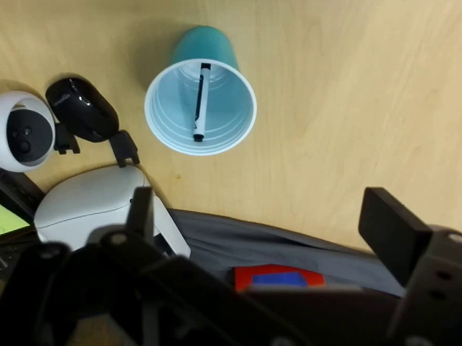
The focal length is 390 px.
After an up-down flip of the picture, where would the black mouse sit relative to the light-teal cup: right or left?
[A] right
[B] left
[B]
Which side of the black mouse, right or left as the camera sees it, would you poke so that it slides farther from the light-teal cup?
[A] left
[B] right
[B]
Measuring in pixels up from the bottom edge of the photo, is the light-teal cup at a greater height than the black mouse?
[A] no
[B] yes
[B]
